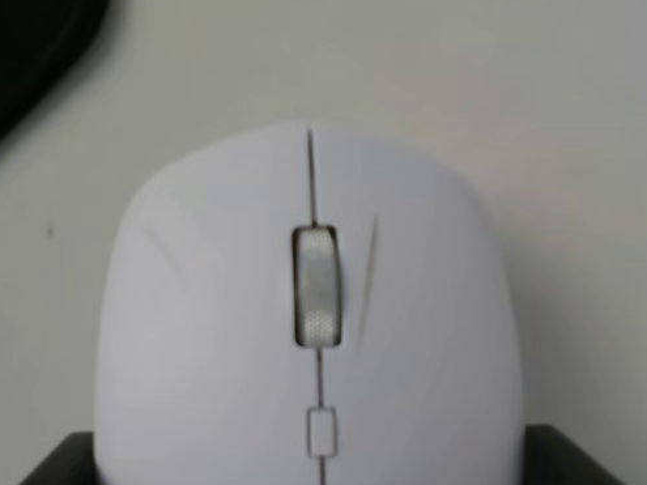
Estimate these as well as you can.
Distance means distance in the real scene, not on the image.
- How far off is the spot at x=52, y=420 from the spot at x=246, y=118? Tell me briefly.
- Looks like 7.1 cm.
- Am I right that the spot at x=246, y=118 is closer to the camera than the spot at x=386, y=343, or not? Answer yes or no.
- no
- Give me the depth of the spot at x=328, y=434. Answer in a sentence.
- It's about 9.4 cm away.
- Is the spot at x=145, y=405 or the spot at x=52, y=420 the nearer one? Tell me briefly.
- Looks like the spot at x=145, y=405.
